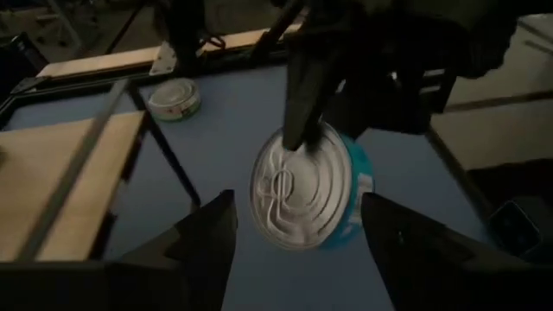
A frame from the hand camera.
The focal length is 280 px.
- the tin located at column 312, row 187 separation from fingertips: 6 cm
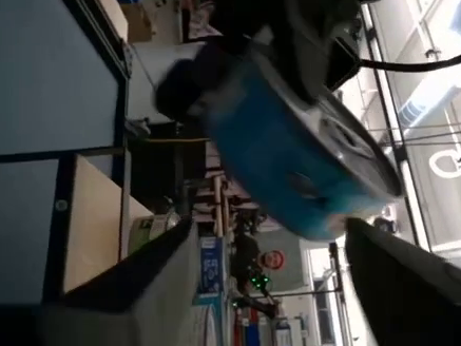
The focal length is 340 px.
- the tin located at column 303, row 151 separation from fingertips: 3 cm
